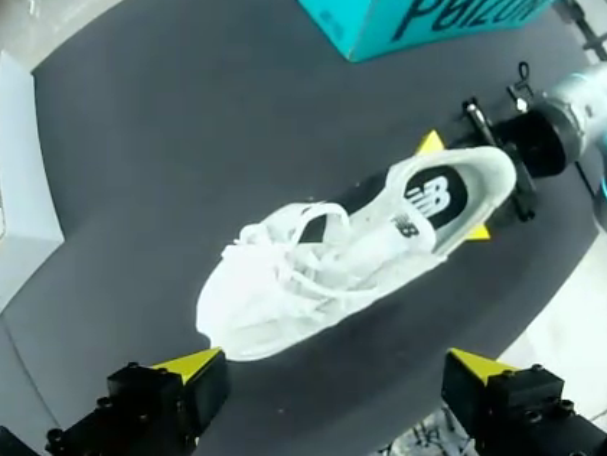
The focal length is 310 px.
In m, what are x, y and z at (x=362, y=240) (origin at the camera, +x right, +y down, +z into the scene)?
(0.041, 0.008, 0.209)

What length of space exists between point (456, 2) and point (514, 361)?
1.45 m

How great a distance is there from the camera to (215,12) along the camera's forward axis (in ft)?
1.02

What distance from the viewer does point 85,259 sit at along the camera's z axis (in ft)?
0.90

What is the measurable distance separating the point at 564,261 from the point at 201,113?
1.700 feet

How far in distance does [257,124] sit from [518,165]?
276 millimetres

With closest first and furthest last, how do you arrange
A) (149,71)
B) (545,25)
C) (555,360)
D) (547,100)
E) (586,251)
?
(547,100), (149,71), (586,251), (545,25), (555,360)

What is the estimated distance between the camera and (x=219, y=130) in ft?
0.98

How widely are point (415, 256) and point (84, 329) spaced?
35.0 centimetres

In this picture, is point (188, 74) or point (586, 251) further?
point (586, 251)

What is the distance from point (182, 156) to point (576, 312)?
6.208 ft

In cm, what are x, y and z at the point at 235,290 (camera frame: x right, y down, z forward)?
(-5.3, 4.8, 22.7)

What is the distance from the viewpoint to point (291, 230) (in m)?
0.23

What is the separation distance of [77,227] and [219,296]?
20.4 cm

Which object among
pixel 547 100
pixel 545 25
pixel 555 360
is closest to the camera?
pixel 547 100

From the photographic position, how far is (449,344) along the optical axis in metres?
0.30

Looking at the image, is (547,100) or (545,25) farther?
(545,25)

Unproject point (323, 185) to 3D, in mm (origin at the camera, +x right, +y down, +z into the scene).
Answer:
(20, -42, 301)

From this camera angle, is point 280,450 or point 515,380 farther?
point 280,450

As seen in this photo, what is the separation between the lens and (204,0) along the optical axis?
1.025 feet

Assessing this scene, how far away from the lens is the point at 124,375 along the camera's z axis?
0.07m

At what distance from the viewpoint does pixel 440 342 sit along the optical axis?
11.64 inches

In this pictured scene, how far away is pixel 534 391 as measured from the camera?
2.00 inches
